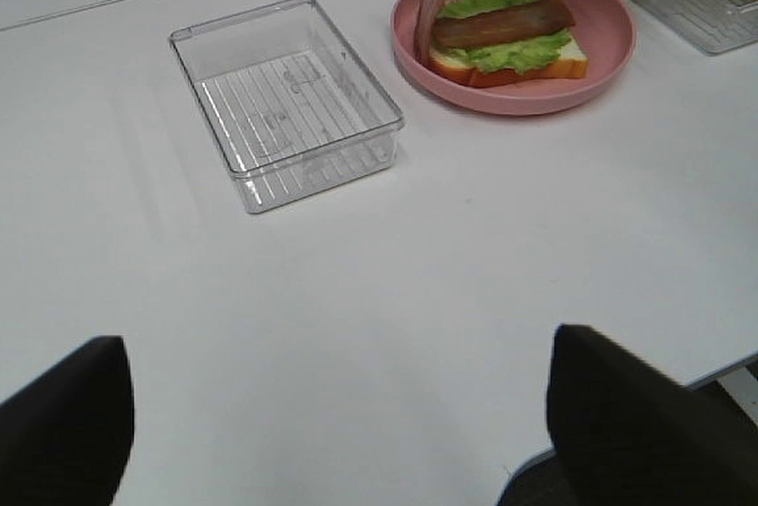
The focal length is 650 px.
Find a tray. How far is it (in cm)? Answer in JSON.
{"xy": [304, 122], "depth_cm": 54.2}
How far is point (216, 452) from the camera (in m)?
0.36
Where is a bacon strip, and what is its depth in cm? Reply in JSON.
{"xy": [545, 16], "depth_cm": 56.4}
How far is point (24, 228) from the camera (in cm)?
47.6
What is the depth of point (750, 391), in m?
0.40
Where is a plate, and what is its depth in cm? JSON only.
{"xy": [604, 30], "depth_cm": 58.1}
